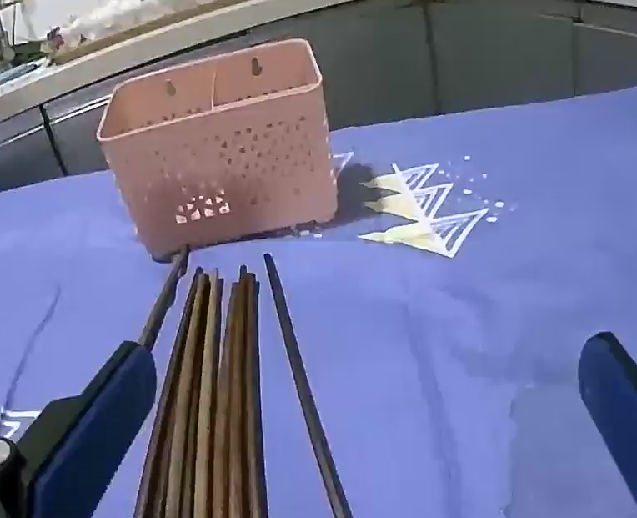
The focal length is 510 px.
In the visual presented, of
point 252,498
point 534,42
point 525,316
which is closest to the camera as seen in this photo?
point 252,498

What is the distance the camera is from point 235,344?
0.289 m

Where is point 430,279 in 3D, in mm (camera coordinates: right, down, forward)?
(67, 13, 304)

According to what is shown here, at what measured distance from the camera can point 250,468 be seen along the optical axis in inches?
8.82

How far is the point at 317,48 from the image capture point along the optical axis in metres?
0.886

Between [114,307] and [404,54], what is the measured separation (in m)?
0.826

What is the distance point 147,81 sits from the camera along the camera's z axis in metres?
0.389

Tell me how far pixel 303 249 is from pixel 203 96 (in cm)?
16.2

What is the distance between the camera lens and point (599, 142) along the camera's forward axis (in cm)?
39.6

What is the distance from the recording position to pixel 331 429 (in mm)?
238

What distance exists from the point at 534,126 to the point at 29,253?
500 mm

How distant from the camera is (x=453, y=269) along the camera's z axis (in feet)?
1.009

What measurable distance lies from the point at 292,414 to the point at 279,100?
196 mm

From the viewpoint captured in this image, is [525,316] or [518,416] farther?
[525,316]

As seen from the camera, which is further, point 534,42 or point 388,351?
point 534,42

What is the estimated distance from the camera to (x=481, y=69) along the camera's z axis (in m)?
0.872

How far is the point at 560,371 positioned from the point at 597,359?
0.150m

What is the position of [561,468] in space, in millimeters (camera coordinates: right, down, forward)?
(101, 93, 190)

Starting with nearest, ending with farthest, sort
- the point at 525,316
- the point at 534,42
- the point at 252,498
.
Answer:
the point at 252,498 < the point at 525,316 < the point at 534,42

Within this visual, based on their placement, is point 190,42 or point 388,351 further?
point 190,42

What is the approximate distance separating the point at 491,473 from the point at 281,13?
0.822 m

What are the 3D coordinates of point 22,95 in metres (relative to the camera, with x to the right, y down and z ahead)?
(-0.487, -0.248, 0.702)

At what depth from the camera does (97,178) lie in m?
0.557
